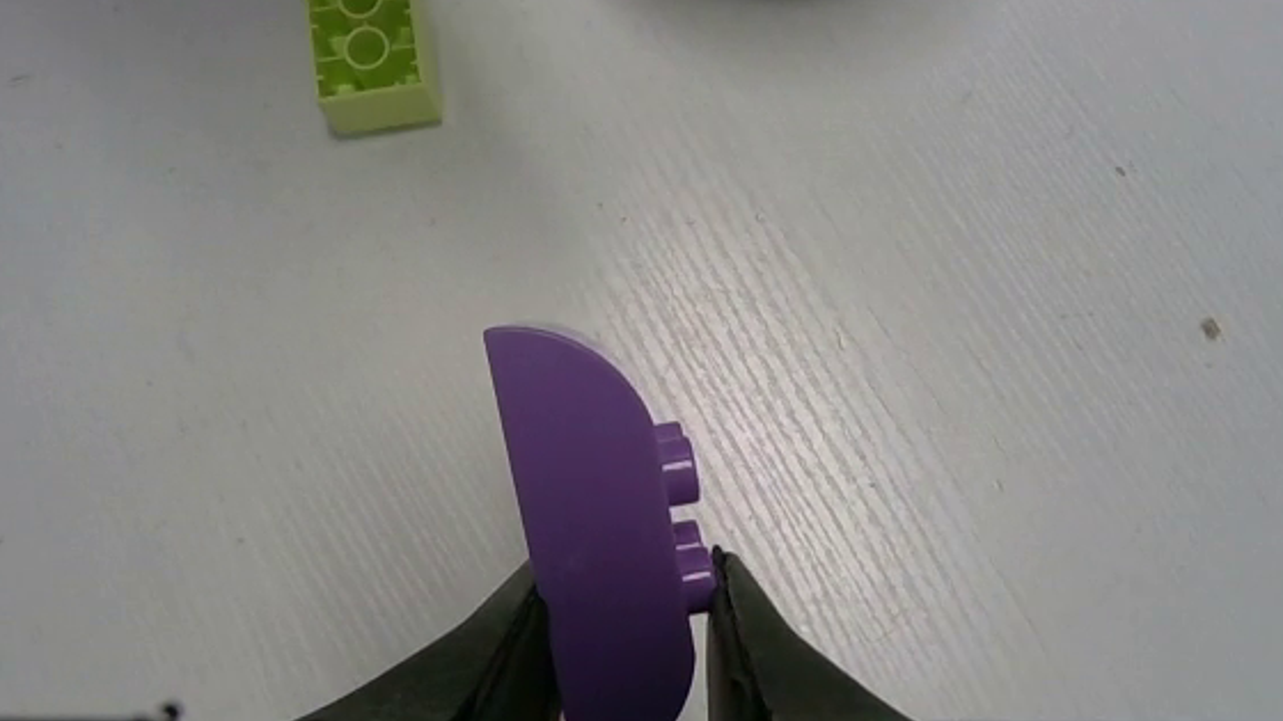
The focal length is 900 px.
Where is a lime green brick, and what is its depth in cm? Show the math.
Position in the image: (367, 26)
Endpoints: (311, 44), (430, 29)
Apparent span = √((430 − 311)² + (44 − 29)²) = 120 px
True span ≈ 3.5 cm
Distance = focal length × true span / apparent span = 900 × 3.5 / 120 = 26.2 cm
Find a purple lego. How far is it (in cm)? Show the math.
Position in the image: (622, 575)
Endpoints: (529, 558), (695, 524)
Apparent span = √((695 − 529)² + (558 − 524)²) = 169 px
True span ≈ 2.3 cm
Distance = focal length × true span / apparent span = 900 × 2.3 / 169 = 12.2 cm
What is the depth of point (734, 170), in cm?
27.4
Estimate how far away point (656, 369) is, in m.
0.268
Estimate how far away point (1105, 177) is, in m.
0.274
